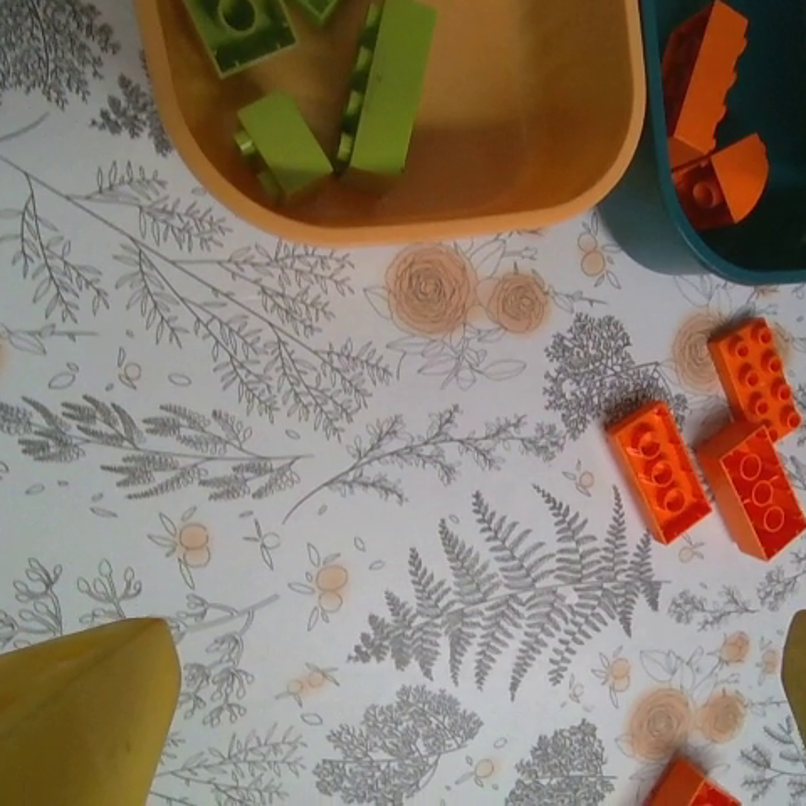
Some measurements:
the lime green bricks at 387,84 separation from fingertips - 20.6 centimeters
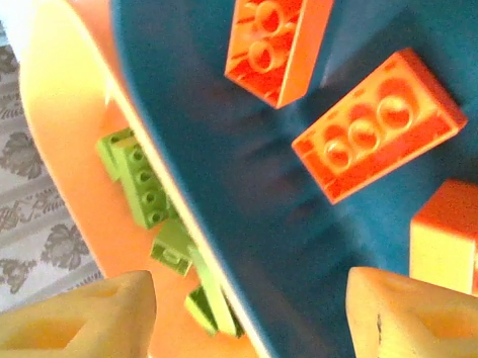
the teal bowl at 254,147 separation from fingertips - 8.9 centimeters
